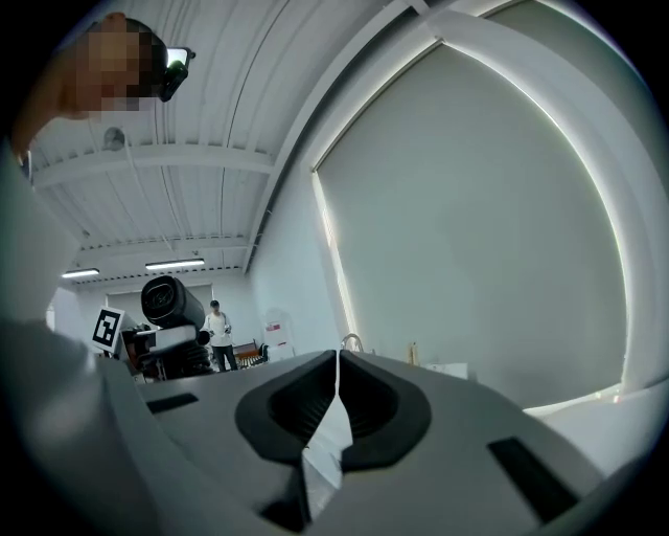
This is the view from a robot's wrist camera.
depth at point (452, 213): 0.7m
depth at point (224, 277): 3.8m
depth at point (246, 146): 1.3m
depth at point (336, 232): 1.3m
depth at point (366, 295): 1.1m
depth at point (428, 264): 0.8m
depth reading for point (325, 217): 1.4m
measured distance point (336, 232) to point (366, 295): 0.6m
